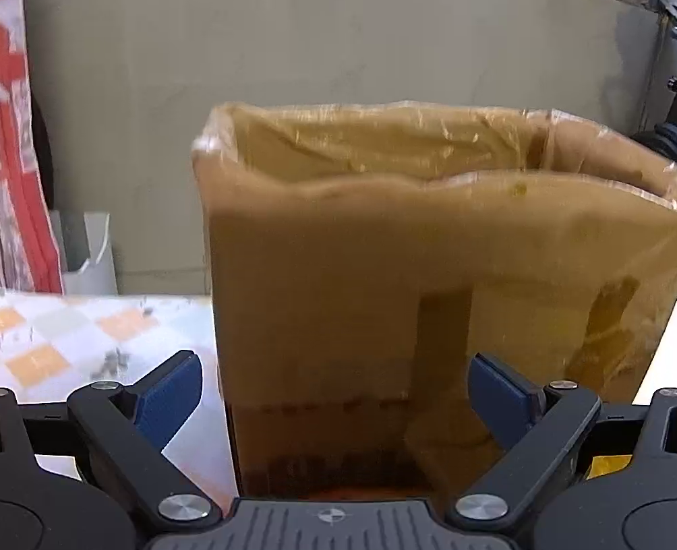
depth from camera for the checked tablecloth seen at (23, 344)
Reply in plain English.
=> From the lens, the checked tablecloth seen at (23, 344) is about 17.3 in away.
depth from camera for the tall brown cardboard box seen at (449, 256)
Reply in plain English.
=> From the lens, the tall brown cardboard box seen at (449, 256) is about 9.3 in away.
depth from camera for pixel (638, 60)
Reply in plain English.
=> From the lens, pixel (638, 60) is about 61.8 in away.
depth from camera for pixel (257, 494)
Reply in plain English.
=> From the lens, pixel (257, 494) is about 12.1 in away.
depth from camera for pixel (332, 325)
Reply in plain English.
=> From the lens, pixel (332, 325) is about 9.7 in away.
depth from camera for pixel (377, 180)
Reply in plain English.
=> From the lens, pixel (377, 180) is about 8.7 in away.
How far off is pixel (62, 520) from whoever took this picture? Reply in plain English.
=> Looking through the camera, pixel (62, 520) is about 2.1 in away.
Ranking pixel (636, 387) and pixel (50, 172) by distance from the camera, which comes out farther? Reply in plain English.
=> Between pixel (636, 387) and pixel (50, 172), the one lying at greater depth is pixel (50, 172).
